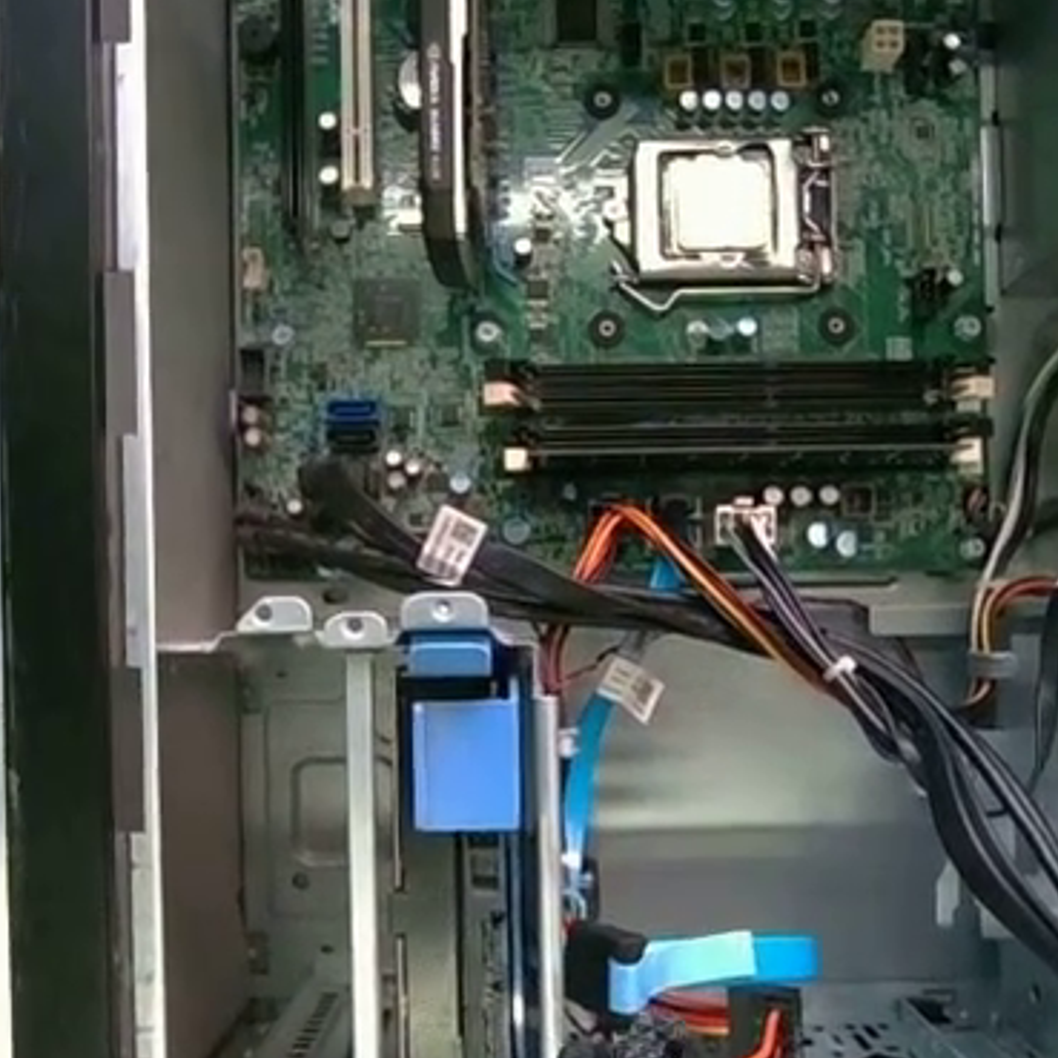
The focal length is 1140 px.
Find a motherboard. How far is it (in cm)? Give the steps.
Position in the image: (609, 222)
Endpoints: (236, 259), (982, 259)
Size in pixels = 982 - 236 = 746 px
Actual size ≈ 24.4 cm
Depth = focal length · actual size / size in pixels = 1140 · 24.4 / 746 = 37.3 cm
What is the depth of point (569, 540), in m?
0.370
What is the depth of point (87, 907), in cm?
21.2
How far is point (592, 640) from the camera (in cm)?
33.5
